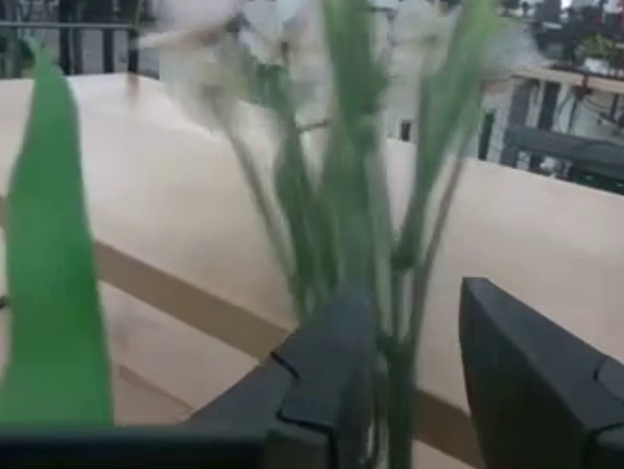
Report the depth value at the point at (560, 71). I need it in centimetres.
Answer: around 262.6 cm
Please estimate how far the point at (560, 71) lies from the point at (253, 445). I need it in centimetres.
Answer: around 291.4 cm
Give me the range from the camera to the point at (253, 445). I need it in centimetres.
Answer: around 3.6 cm
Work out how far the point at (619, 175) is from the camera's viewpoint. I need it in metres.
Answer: around 2.494 m
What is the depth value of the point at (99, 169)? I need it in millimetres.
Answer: around 236 mm
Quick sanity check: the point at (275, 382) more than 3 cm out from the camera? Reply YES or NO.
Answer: YES
